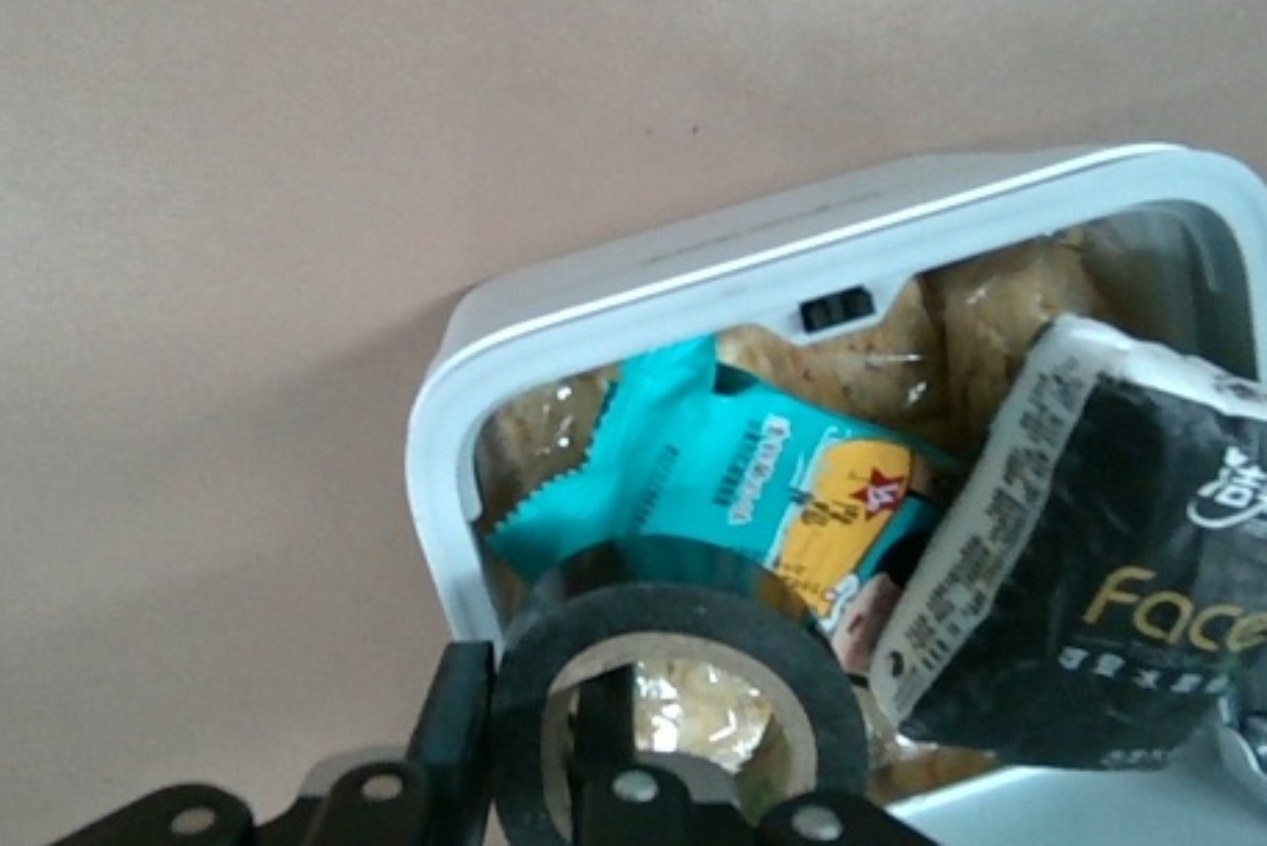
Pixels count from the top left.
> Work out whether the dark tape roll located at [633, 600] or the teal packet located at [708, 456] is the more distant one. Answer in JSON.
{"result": "teal packet"}
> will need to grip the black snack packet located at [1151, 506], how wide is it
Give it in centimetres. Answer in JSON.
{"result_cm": 5.2}
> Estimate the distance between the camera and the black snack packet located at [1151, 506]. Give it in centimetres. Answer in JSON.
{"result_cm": 16.1}
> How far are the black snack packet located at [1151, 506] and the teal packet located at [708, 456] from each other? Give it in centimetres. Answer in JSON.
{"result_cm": 6.8}
